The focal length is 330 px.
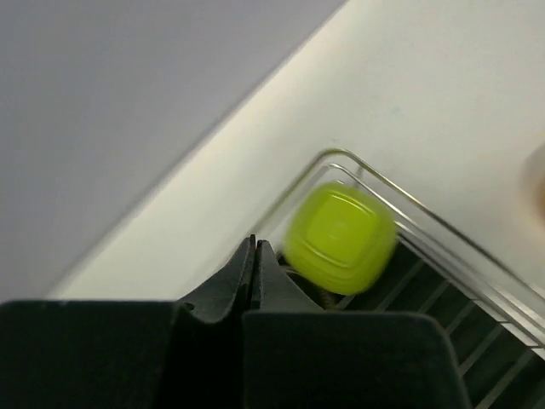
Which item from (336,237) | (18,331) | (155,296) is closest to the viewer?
(18,331)

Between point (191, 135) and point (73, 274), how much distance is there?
0.285 m

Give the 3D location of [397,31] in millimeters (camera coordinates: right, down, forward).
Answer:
(179, -248, 469)

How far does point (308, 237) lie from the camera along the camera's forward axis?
1.055ft

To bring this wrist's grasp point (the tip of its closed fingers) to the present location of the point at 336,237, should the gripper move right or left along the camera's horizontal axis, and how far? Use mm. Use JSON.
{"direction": "right", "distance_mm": 67}

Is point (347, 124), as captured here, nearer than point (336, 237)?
No

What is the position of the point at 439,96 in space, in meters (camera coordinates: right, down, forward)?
(0.221, -0.144, 0.434)

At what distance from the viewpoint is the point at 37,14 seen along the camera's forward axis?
26.0 centimetres

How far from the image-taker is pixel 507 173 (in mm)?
394

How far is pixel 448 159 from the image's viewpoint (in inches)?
16.29

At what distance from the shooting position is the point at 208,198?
1.584ft

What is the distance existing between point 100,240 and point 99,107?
0.785ft

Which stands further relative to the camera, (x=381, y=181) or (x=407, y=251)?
(x=381, y=181)

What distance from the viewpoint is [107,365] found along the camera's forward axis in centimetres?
3.0

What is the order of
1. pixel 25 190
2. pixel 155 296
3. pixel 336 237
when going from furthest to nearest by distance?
1. pixel 155 296
2. pixel 25 190
3. pixel 336 237

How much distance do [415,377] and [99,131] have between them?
1.358 feet

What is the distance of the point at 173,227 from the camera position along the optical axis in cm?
48.7

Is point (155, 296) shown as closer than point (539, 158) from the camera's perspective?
No

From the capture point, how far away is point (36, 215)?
0.395 m

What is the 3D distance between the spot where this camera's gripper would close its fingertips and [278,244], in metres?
0.286

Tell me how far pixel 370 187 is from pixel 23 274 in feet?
1.577

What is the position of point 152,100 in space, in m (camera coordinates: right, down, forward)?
(-0.142, -0.126, 0.394)

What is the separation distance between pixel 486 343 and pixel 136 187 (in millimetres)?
472

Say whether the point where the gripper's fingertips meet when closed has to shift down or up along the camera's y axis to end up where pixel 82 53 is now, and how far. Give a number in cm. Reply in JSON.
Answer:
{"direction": "up", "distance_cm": 15.8}

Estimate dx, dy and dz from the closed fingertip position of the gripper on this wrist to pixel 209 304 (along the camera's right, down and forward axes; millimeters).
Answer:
(-8, 5, -73)

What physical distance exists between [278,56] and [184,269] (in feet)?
1.105

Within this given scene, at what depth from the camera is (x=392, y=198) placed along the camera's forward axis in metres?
0.420
